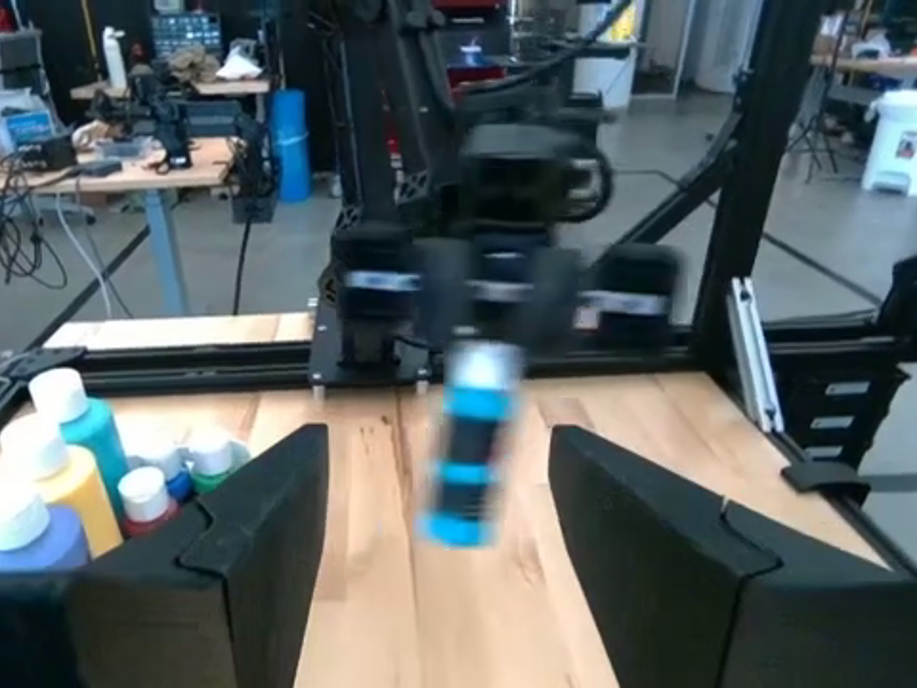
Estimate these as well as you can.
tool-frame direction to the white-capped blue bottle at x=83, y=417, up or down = down
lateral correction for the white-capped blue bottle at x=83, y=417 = left
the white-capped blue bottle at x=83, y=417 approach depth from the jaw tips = 0.23 metres
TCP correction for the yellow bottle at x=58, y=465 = left: 0.18 metres / down: 0.11 metres
